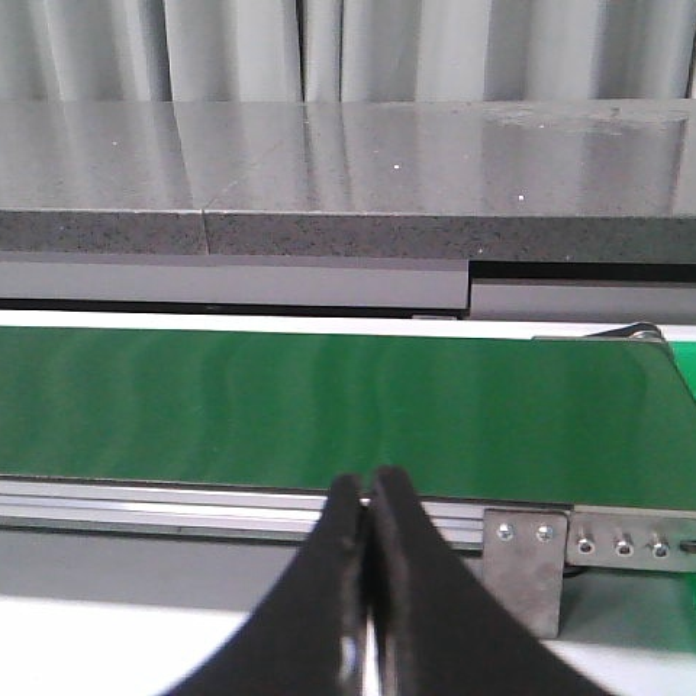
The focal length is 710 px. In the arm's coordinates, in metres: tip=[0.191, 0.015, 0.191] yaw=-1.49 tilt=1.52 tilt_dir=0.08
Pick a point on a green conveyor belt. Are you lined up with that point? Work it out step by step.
Green conveyor belt: at (296, 393)
Going straight down, the gripper lands: below the image
Offset right in the image: about -0.040 m
Offset up in the image: about 0.233 m
Image right, in the arm's axes = (cos(yaw), sin(yaw)) = (cos(-1.49), sin(-1.49)) = (0.081, -0.997)
Image up, in the arm's axes = (-sin(yaw), cos(yaw)) = (0.997, 0.081)
Move = offset right * image right + offset up * image up = -0.040 * (0.081, -0.997) + 0.233 * (0.997, 0.081) = (0.229, 0.059) m
Target = tip + move = (0.191, 0.015) + (0.229, 0.059) = (0.420, 0.074) m
Distance to move = sqrt(0.229^2 + 0.059^2) = 0.236 m
Lined up (within 0.02 m)? 0.236 >= 0.02, so no
